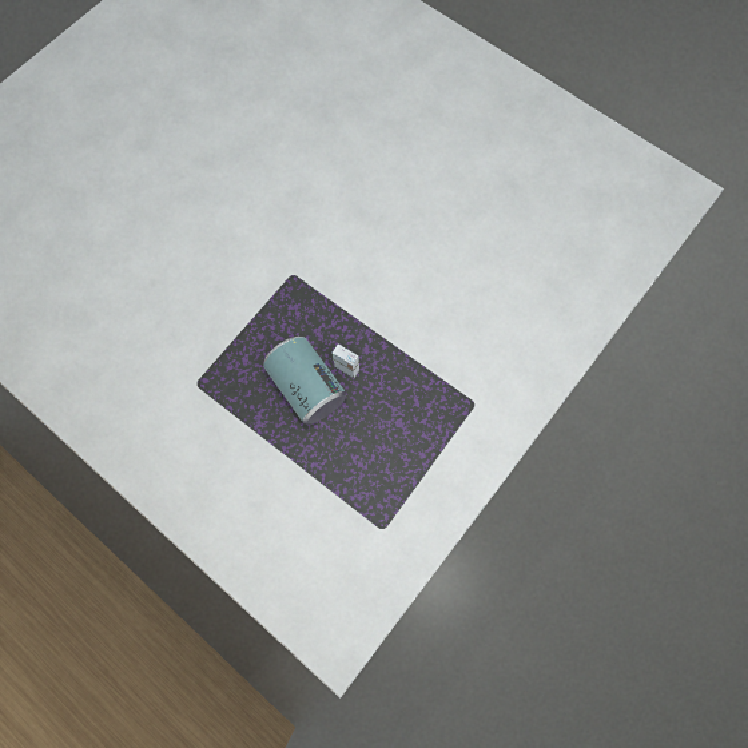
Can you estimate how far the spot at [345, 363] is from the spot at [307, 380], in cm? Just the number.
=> 6.4
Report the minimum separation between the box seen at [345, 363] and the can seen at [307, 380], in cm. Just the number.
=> 1.5
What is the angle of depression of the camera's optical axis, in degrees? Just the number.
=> 73
